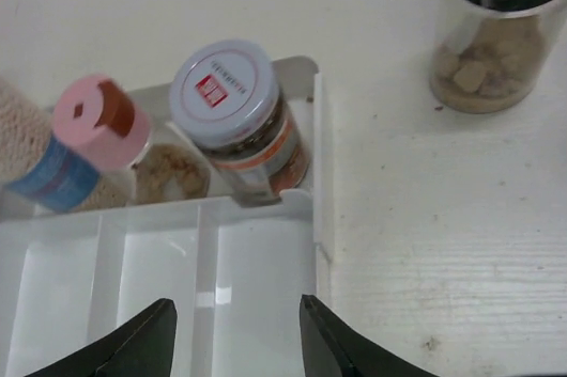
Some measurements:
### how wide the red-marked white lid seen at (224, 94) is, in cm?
Just about 6.0 cm.

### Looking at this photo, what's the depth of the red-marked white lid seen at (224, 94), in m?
About 0.223 m from the camera.

